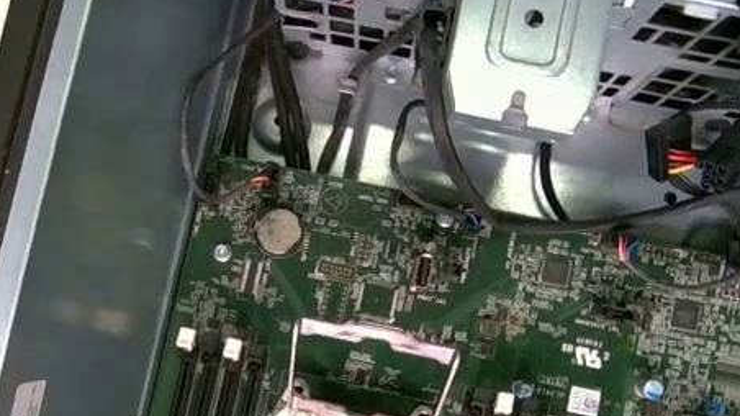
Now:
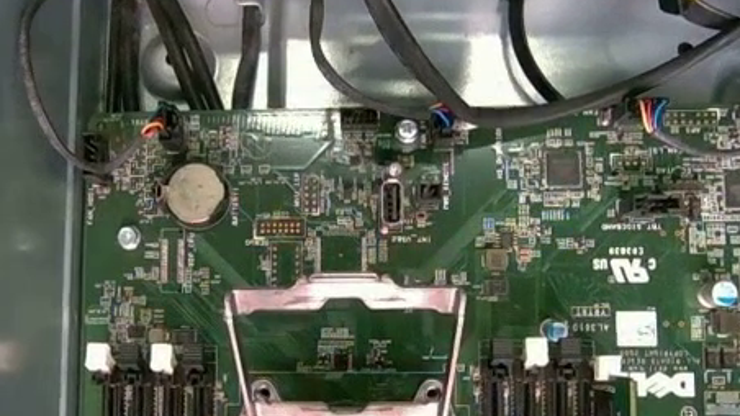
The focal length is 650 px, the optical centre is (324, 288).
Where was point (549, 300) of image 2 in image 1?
[523, 367]
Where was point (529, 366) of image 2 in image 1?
[497, 412]
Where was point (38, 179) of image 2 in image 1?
[167, 197]
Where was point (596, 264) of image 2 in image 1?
[564, 347]
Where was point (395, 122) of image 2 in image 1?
[438, 213]
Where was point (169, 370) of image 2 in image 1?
[235, 359]
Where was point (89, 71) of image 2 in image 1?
[216, 119]
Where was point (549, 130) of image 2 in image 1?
[551, 240]
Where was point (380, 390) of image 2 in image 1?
[385, 405]
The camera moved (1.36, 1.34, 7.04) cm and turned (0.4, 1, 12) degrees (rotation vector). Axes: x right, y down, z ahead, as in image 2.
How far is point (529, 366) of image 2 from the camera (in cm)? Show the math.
Match in image 1: (497, 412)
Lens distortion: small
Without the rotation = (497, 412) rotated by (-0.4, -1, -12) degrees = (508, 379)
Disparity in x = 508 - 529 = -21 px
Pixels from centre = 508 - 324 = 184 px
Depth = (focal length * move right - pixels from centre * move ahead) / disparity = (650 * 1.36 - 184 * 7.04) / (-21) = (884 - 1295.36) / (-21) = -411.36 / (-21) = 19.6 cm
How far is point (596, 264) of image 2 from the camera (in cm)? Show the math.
Match in image 1: (564, 347)
Lens distortion: small
Without the rotation = (564, 347) rotated by (-0.4, -1, -12) degrees = (559, 301)
Disparity in x = 559 - 596 = -37 px
Pixels from centre = 559 - 324 = 235 px
Depth = (focal length * move right - pixels from centre * move ahead) / disparity = (650 * 1.36 - 235 * 7.04) / (-37) = (884 - 1654.4) / (-37) = -770.4 / (-37) = 20.8 cm
